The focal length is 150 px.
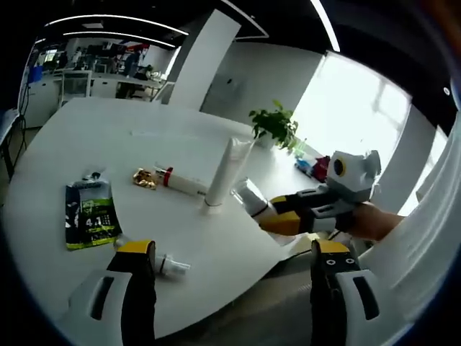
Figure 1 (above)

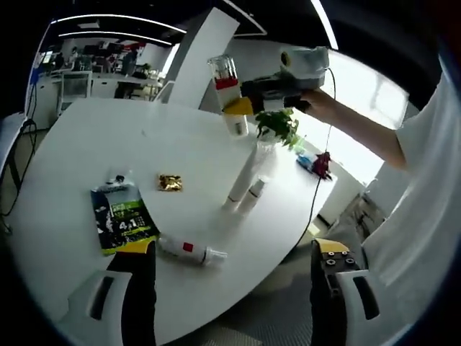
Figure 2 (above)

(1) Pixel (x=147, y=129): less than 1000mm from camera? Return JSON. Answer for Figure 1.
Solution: {"answer": true}
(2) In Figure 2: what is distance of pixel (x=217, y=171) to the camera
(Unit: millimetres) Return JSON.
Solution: {"answer_mm": 510}
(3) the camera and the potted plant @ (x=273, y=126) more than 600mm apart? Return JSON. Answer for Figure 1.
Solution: {"answer": true}
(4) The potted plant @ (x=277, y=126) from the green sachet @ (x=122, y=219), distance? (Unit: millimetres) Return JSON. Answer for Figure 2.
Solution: {"answer_mm": 1048}
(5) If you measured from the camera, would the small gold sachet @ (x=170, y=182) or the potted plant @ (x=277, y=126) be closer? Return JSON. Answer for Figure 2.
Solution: {"answer": "small gold sachet"}
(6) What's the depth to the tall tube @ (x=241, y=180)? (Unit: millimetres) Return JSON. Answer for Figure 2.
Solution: {"answer_mm": 338}
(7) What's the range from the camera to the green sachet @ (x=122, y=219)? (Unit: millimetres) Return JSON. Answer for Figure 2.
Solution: {"answer_mm": 217}
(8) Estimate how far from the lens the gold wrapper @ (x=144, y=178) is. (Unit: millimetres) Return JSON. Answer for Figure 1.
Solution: {"answer_mm": 324}
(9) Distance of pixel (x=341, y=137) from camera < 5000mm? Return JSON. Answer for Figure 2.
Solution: {"answer": true}
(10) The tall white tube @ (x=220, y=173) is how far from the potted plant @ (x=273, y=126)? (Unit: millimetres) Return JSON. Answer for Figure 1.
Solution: {"answer_mm": 834}
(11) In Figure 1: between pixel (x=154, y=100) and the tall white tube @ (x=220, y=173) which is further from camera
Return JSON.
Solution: {"answer": "pixel (x=154, y=100)"}
